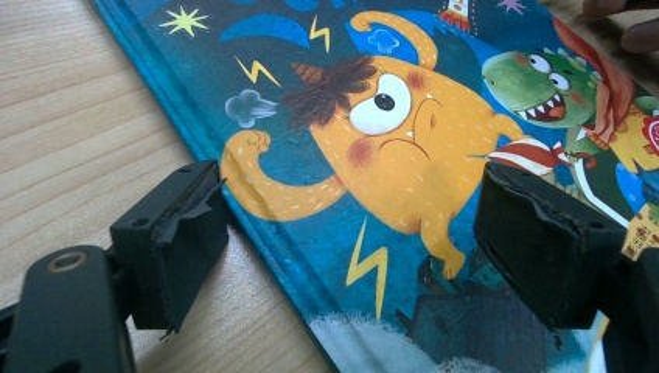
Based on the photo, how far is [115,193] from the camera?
0.102 m

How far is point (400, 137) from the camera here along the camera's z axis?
11.6cm

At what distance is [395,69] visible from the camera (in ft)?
0.456

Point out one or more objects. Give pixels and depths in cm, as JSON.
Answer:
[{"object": "cover", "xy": [389, 140], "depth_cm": 11.4}]

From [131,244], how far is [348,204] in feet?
0.187

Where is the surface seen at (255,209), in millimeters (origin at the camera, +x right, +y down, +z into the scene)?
(-21, 6, 94)

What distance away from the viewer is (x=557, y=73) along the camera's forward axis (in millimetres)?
168

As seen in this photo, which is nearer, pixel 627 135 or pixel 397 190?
pixel 397 190

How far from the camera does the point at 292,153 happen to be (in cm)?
10.3

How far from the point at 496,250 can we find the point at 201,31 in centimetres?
12.2

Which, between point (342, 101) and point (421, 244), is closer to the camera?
point (421, 244)

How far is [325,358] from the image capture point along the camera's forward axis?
0.275 feet

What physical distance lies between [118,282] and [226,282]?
0.038 metres

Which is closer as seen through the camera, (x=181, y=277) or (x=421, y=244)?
(x=181, y=277)

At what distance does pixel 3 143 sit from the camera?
0.331 ft

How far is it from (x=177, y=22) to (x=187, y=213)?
3.43 inches

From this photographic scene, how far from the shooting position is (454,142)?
0.397ft

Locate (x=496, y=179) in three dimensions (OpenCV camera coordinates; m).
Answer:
(0.043, -0.002, 0.087)
